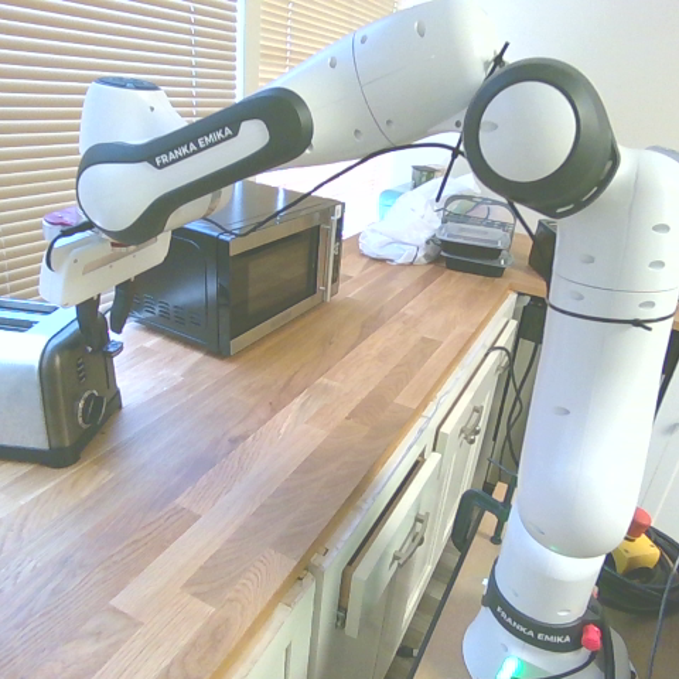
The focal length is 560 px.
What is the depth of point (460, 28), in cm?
44.3
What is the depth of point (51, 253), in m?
0.619
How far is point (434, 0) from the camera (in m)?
0.459
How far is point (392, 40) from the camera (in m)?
0.460
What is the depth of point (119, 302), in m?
0.786
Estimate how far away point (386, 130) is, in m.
0.497
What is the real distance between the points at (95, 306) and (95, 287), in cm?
3.9
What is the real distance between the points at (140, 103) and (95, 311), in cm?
27.7
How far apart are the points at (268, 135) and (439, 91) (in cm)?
15.0
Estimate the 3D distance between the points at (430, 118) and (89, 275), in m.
0.447
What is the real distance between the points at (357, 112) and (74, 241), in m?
0.373
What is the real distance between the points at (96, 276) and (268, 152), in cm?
32.7
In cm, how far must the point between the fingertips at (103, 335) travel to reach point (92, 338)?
4.0
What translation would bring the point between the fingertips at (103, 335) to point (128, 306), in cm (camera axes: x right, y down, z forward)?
3.2, -4.2, 0.4
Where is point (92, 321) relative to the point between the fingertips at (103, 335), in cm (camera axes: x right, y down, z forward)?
1.3, -1.8, -5.8
